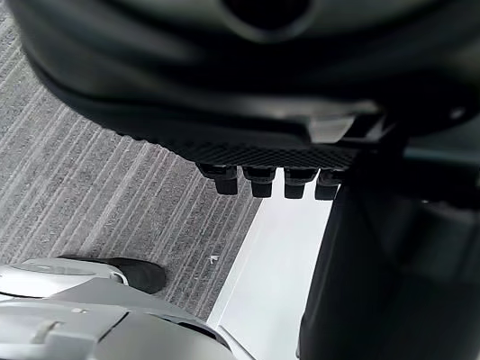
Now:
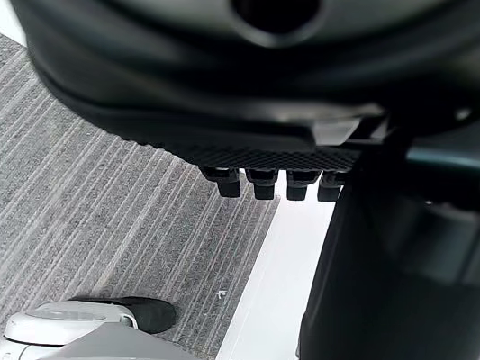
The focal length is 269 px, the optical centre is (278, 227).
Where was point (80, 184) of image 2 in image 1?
[63, 138]
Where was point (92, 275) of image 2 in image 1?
[79, 234]
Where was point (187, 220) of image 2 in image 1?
[178, 181]
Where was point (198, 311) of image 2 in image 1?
[189, 275]
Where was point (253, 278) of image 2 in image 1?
[246, 244]
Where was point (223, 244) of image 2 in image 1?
[216, 208]
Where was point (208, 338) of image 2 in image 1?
[199, 302]
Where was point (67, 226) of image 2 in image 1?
[51, 182]
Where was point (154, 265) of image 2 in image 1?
[143, 227]
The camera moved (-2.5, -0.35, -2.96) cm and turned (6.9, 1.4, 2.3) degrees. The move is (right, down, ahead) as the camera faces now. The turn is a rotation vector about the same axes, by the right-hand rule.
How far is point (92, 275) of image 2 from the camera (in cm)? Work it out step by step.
Match in image 1: (79, 234)
Lens distortion: small
Without the rotation = (79, 234) rotated by (-6.9, -1.4, -2.3) degrees = (67, 276)
Disparity in x = 67 - 92 = -25 px
Pixels from centre = 67 - 278 = -211 px
Depth = (focal length × move right - pixels from centre × move ahead) / disparity = (269 × (-2.5) - (-211) × (-2.96)) / (-25) = (-672.5 - 624.56) / (-25) = -1297.06 / (-25) = 51.9 cm
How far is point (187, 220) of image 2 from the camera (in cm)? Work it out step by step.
Match in image 1: (178, 181)
Lens distortion: small
Without the rotation = (178, 181) rotated by (-6.9, -1.4, -2.3) degrees = (171, 218)
Disparity in x = 171 - 187 = -16 px
Pixels from centre = 171 - 278 = -107 px
Depth = (focal length × move right - pixels from centre × move ahead) / disparity = (269 × (-2.5) - (-107) × (-2.96)) / (-16) = (-672.5 - 316.72) / (-16) = -989.22 / (-16) = 61.8 cm
